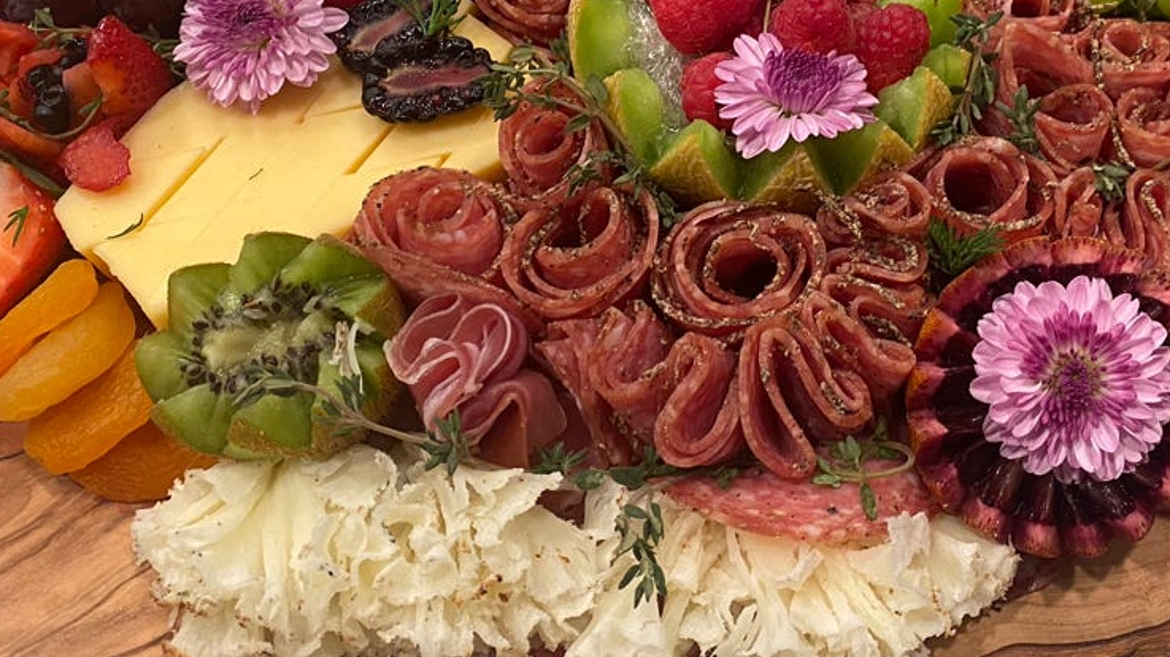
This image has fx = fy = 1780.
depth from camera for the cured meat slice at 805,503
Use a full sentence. The estimated depth of the cured meat slice at 805,503 from the camera is 34.0 cm.
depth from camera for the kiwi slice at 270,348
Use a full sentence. Seen from the camera, the kiwi slice at 270,348 lies at a depth of 34.0 cm.
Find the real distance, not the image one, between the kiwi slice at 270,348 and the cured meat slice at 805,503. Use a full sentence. The distance separating the kiwi slice at 270,348 and the cured meat slice at 805,503 is roughly 10.7 cm.
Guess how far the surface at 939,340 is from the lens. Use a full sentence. The camera sees the surface at 939,340 at a depth of 34.4 cm.
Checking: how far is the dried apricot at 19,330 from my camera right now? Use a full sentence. The estimated depth of the dried apricot at 19,330 from the camera is 36.0 cm.
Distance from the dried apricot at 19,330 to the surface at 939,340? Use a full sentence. In the real scene, the surface at 939,340 and the dried apricot at 19,330 are separated by 18.6 cm, point to point.
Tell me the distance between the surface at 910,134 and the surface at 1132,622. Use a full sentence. The distance separating the surface at 910,134 and the surface at 1132,622 is roughly 10.6 cm.
